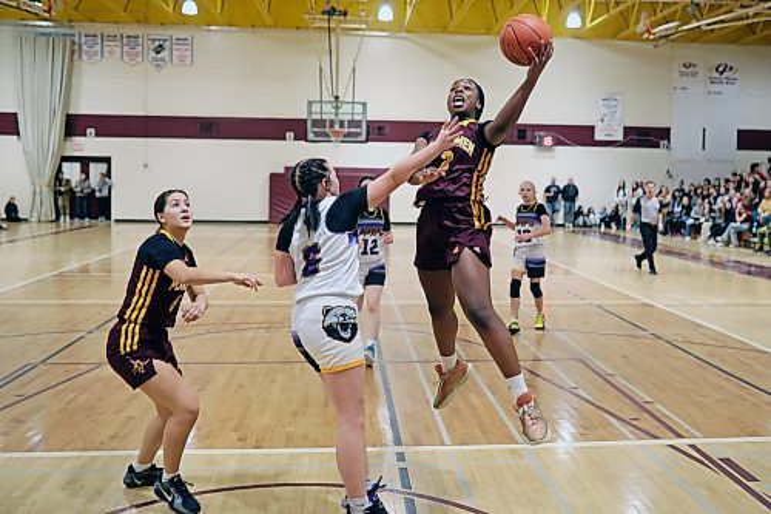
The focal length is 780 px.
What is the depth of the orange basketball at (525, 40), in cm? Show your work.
Edge pixels: (541, 18), (506, 59)
Real size ≈ 31.0 cm
Apparent size = √((541 - 506)² + (59 - 18)²) = 54 px
Depth = focal length · real size / apparent size = 780 · 31.0 / 54 = 447.8 cm
